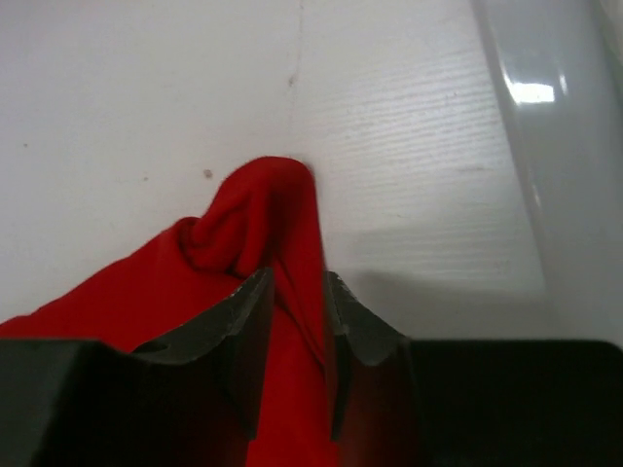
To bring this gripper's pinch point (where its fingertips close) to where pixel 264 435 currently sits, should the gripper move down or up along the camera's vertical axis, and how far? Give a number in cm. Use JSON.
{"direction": "down", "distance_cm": 9.4}

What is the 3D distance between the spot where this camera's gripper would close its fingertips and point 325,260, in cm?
4.8

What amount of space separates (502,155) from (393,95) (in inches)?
2.08

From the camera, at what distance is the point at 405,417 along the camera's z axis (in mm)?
39

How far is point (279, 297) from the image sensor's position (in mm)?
202

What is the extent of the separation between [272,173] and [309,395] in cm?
11.6

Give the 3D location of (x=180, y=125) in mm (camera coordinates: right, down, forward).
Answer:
(-80, -69, 232)

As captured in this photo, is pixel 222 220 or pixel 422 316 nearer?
pixel 422 316

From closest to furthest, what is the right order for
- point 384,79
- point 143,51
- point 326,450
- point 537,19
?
1. point 537,19
2. point 384,79
3. point 326,450
4. point 143,51

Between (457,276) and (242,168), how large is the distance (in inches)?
4.67

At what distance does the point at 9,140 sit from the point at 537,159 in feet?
1.35

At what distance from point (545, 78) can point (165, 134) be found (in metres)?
0.20

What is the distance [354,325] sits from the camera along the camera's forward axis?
91 mm

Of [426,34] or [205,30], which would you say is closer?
[426,34]

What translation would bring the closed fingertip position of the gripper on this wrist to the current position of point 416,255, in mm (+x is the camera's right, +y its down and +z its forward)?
(54, -9, 23)

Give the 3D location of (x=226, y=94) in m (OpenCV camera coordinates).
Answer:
(-0.048, -0.081, 0.212)

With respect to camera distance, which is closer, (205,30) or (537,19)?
(537,19)

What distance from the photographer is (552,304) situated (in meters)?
0.15

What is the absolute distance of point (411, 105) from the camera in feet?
0.54

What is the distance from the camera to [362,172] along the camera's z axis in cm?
18.0

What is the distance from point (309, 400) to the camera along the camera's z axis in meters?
0.20

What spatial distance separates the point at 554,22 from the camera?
137mm

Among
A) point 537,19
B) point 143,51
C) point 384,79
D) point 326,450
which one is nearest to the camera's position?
point 537,19

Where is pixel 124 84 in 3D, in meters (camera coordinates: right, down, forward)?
(-0.125, -0.104, 0.252)

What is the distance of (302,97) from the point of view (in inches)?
7.48

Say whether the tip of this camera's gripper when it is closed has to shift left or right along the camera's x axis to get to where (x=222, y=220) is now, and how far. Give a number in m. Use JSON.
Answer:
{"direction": "left", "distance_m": 0.041}

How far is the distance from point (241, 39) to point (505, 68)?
132mm
